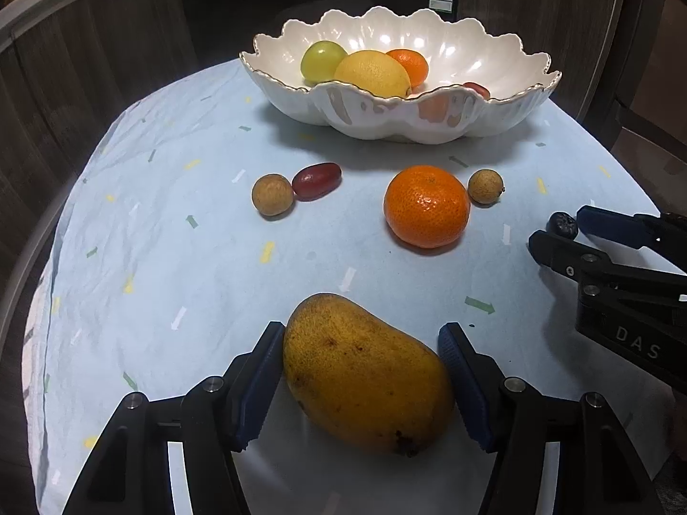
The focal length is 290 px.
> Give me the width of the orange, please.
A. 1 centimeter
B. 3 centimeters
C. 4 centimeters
C
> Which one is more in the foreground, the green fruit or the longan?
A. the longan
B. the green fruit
A
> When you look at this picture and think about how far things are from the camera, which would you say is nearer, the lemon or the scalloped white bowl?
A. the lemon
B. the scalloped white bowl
B
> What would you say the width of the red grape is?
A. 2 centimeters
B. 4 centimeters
A
